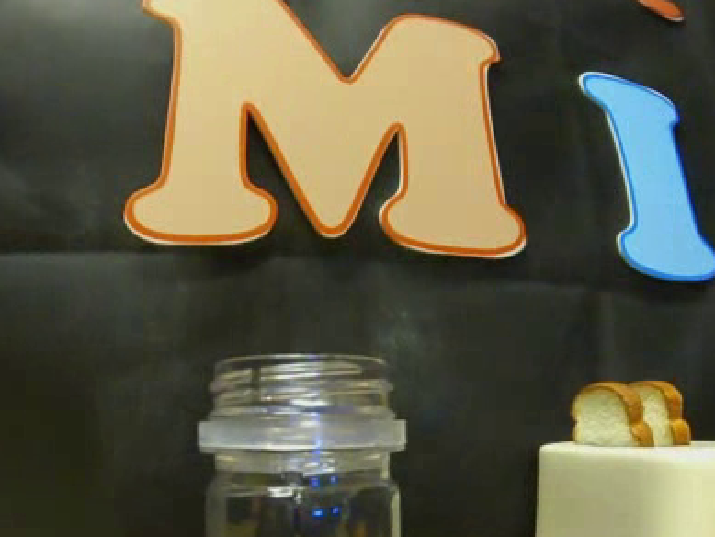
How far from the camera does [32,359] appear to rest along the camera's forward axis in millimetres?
406

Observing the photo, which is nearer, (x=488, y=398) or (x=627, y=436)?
(x=627, y=436)

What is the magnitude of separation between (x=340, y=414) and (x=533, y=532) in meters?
0.468

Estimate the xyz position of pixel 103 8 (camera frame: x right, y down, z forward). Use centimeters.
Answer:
(-23.3, -32.2, 50.8)

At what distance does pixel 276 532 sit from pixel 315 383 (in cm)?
3.1

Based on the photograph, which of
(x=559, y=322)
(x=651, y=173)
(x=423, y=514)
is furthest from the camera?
(x=651, y=173)

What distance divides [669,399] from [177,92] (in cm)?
49.3

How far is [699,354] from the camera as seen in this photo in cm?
59.6

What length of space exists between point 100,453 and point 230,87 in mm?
371

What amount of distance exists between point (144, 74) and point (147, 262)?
0.208 metres

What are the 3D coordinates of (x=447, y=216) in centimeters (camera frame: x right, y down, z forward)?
(8.0, -5.6, 52.5)

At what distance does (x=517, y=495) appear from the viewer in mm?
475

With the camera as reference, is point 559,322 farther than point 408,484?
Yes

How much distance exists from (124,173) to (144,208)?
0.140 ft

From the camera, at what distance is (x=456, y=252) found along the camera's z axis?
51.7cm

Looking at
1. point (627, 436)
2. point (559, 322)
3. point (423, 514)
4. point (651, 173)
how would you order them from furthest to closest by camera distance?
1. point (651, 173)
2. point (559, 322)
3. point (423, 514)
4. point (627, 436)

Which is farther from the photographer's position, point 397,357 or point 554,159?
point 554,159

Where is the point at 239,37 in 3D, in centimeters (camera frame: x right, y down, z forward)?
(-9.9, -25.7, 51.7)

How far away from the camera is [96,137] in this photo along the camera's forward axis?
1.515 ft

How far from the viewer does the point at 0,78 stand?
0.454 meters

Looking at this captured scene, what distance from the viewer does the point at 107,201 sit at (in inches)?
17.65

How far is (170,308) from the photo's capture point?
1.444 feet

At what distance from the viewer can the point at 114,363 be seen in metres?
0.420
